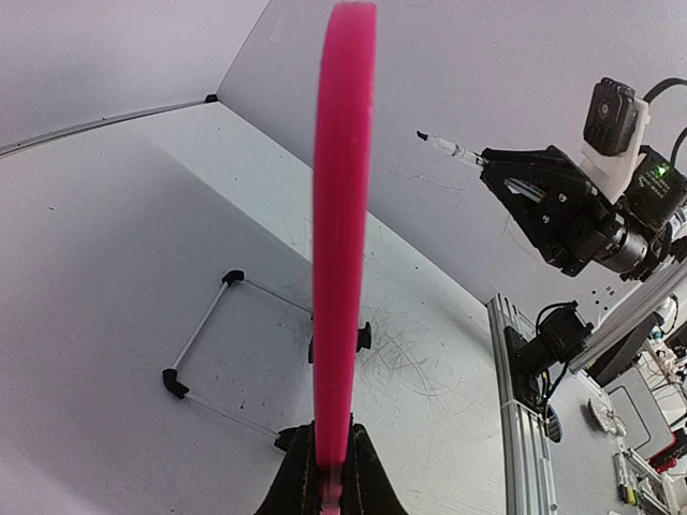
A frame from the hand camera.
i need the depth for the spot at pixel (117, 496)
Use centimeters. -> 16.8 centimeters
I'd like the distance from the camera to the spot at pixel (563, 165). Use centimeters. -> 23.6 centimeters
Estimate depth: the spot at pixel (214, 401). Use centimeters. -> 26.3 centimeters
